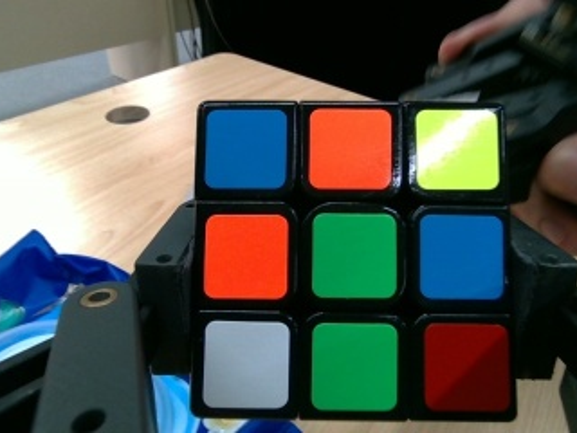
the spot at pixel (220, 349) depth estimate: 0.069 m
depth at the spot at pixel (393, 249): 0.067 m
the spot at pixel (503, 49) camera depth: 0.160 m
